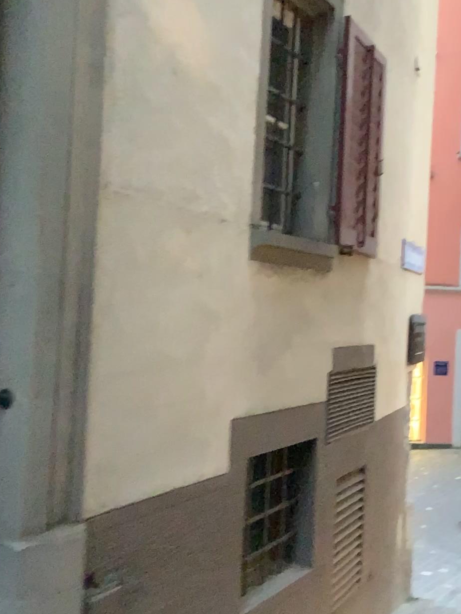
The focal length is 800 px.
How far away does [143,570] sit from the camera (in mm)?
2927

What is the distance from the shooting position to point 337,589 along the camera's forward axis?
4707mm

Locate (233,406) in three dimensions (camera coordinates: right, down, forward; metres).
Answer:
(0.01, 0.44, 3.49)

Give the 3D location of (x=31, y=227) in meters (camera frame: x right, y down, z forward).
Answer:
(-0.59, -0.24, 2.37)

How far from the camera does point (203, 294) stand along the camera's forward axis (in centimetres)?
322

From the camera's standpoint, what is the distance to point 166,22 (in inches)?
114

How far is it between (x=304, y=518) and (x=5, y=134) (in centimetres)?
265

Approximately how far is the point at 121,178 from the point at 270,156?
51.1 inches

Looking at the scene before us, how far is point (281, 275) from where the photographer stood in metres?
3.87

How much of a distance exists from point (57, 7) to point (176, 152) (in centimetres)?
74

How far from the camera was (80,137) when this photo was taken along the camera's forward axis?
2524mm

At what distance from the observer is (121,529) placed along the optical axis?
2799 mm

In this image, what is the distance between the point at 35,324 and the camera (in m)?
2.39

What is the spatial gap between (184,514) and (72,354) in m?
0.96

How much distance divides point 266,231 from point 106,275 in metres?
1.21

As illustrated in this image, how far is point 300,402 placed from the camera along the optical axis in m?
4.08

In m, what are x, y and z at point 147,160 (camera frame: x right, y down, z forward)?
(-0.30, -0.53, 2.86)
